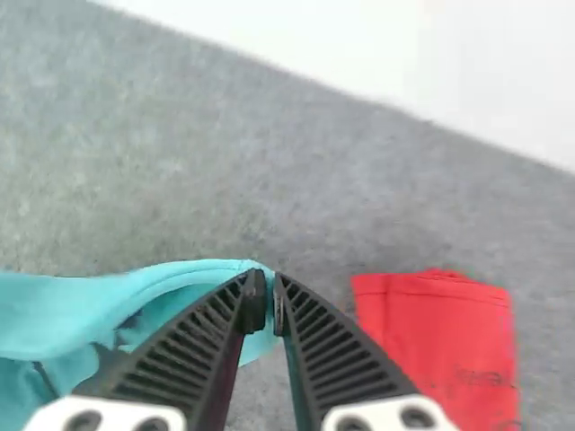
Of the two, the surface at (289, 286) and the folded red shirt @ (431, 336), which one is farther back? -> The folded red shirt @ (431, 336).
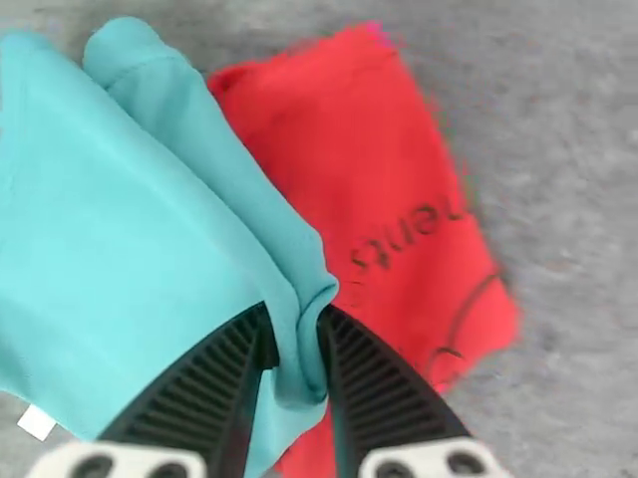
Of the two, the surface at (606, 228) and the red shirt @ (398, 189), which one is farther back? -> The surface at (606, 228).
